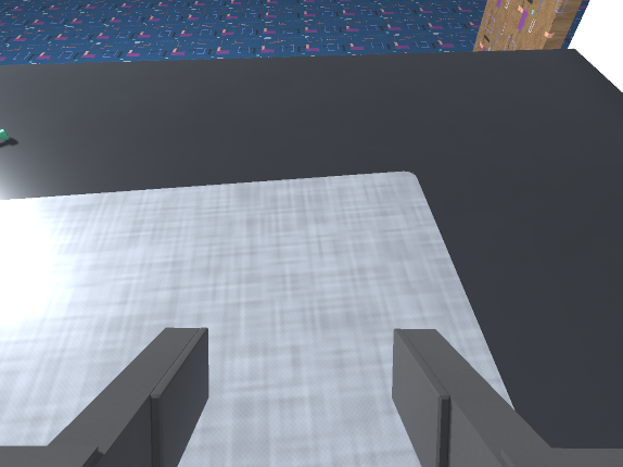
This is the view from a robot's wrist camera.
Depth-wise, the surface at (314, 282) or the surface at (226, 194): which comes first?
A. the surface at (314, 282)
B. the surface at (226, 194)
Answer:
A
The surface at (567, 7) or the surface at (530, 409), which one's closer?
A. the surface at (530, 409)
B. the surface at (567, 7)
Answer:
A
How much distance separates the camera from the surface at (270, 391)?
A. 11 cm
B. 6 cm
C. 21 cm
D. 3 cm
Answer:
C
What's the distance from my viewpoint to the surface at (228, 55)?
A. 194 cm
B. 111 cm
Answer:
A
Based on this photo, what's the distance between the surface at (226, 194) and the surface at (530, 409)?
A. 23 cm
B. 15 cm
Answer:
A
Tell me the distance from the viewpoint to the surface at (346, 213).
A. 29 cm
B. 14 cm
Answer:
A
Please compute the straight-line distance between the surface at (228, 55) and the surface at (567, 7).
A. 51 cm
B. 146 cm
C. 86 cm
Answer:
B
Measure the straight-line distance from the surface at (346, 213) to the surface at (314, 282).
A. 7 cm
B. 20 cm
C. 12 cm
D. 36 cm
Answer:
A
